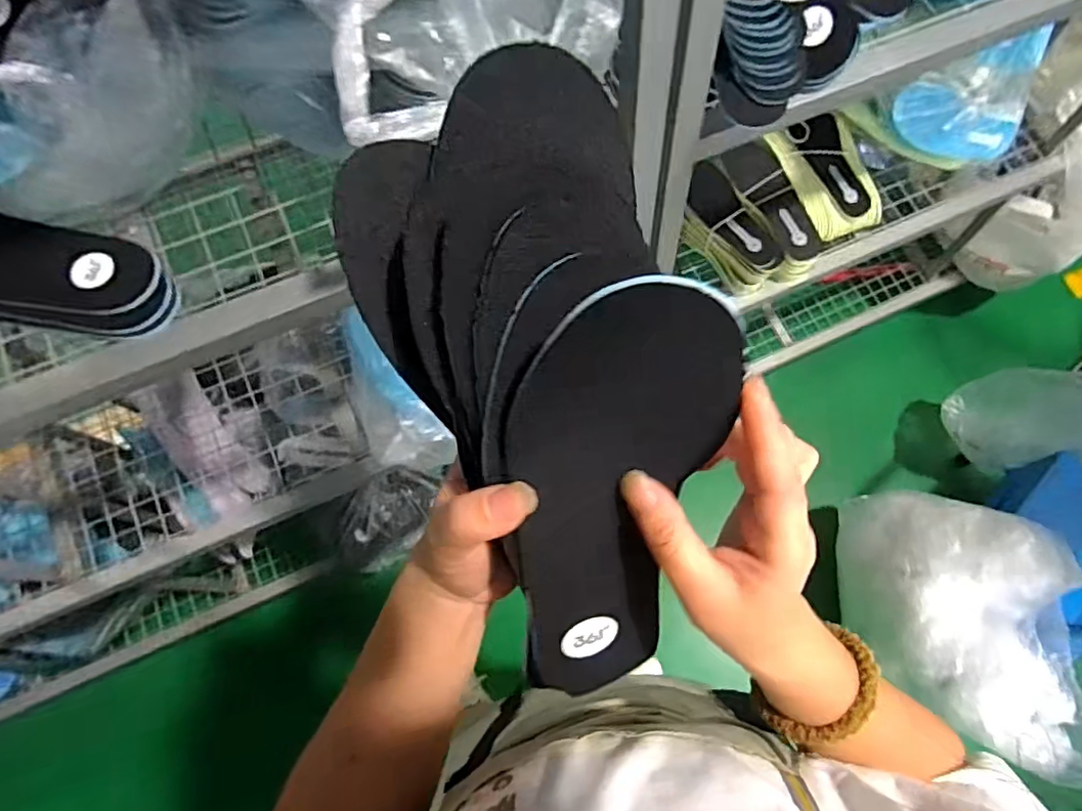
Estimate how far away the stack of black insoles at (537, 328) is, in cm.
24.7
